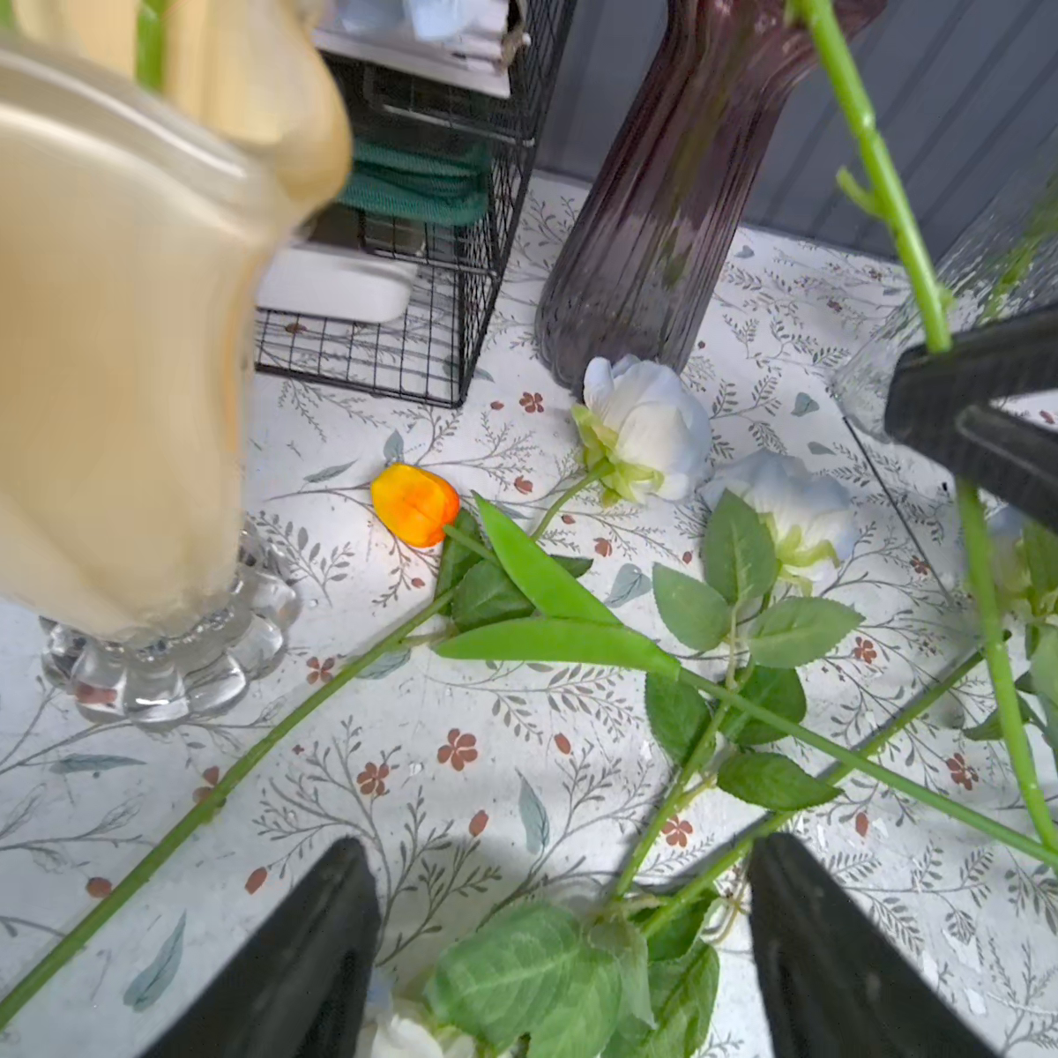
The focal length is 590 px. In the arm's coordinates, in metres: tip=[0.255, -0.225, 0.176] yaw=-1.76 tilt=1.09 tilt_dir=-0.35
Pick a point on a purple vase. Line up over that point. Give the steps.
Purple vase: pixel (624, 299)
Going straight down, the gripper lands at: (432, 917)
Error right in the image ≈ 0.066 m
Error up in the image ≈ 0.275 m
Image right, in the arm's axes = (cos(yaw), sin(yaw)) = (cos(-1.76), sin(-1.76)) = (-0.188, -0.982)
Image up, in the arm's axes = (-sin(yaw), cos(yaw)) = (0.982, -0.188)
Move = error right · image right + error up · image up = 0.066 · (-0.188, -0.982) + 0.275 · (0.982, -0.188) = (0.258, -0.117) m
Target = tip + move = (0.255, -0.225) + (0.258, -0.117) = (0.513, -0.342) m
Length of the move = √(0.258² + (-0.117)²) = 0.283 m
Lined up before moving (within 0.02 m)? 0.283 ≥ 0.02, so no
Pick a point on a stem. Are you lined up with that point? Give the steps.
Stem: pixel (883, 777)
Going straight down, the gripper lands at: (432, 917)
Error right in the image ≈ 0.207 m
Error up in the image ≈ 0.055 m
Image right, in the arm's axes = (cos(yaw), sin(yaw)) = (cos(-1.76), sin(-1.76)) = (-0.188, -0.982)
Image up, in the arm's axes = (-sin(yaw), cos(yaw)) = (0.982, -0.188)
Move = error right · image right + error up · image up = 0.207 · (-0.188, -0.982) + 0.055 · (0.982, -0.188) = (0.015, -0.214) m
Target = tip + move = (0.255, -0.225) + (0.015, -0.214) = (0.270, -0.439) m
Length of the move = √(0.015² + (-0.214)²) = 0.215 m
Lined up (within 0.02 m)? 0.215 ≥ 0.02, so no
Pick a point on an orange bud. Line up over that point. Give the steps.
Orange bud: pixel (413, 497)
Going straight down, the gripper lands at: (432, 917)
Error right in the image ≈ -0.031 m
Error up in the image ≈ 0.164 m
Image right, in the arm's axes = (cos(yaw), sin(yaw)) = (cos(-1.76), sin(-1.76)) = (-0.188, -0.982)
Image up, in the arm's axes = (-sin(yaw), cos(yaw)) = (0.982, -0.188)
Move = error right · image right + error up · image up = -0.031 · (-0.188, -0.982) + 0.164 · (0.982, -0.188) = (0.167, 0.000) m
Target = tip + move = (0.255, -0.225) + (0.167, 0.000) = (0.422, -0.225) m
Length of the move = √(0.167² + 0.000²) = 0.167 m
Lined up before moving (within 0.02 m)? 0.167 ≥ 0.02, so no
